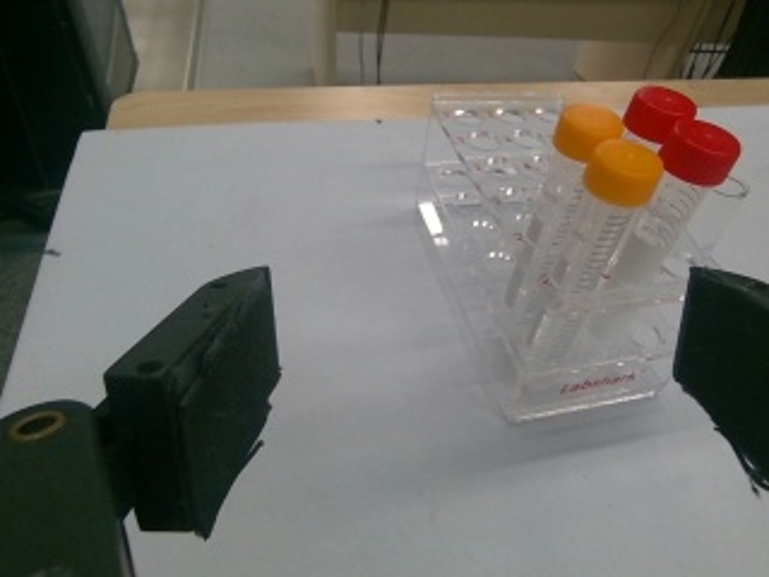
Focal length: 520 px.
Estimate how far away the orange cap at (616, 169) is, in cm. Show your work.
Real span ≈ 2.1 cm
Endpoints: (591, 156), (655, 189)
Span in the image = √((655 - 591)² + (189 - 156)²) = 72 px
Distance from the camera = focal length × real span / span in the image = 520 × 2.1 / 72 = 15.2 cm
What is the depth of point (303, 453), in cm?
20.4
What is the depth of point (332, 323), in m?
0.25
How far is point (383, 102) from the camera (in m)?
0.46
